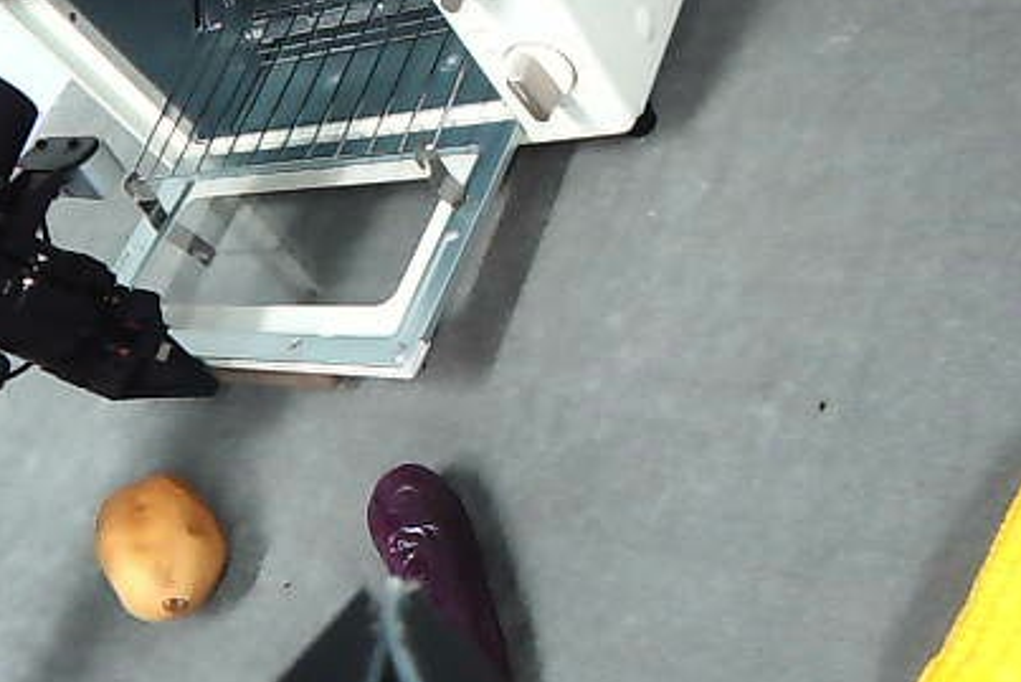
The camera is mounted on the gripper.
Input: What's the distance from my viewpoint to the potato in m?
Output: Roughly 0.591 m
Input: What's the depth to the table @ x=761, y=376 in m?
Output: Roughly 0.499 m
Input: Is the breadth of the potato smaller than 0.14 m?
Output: Yes
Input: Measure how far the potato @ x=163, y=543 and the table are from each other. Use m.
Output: Roughly 0.307 m
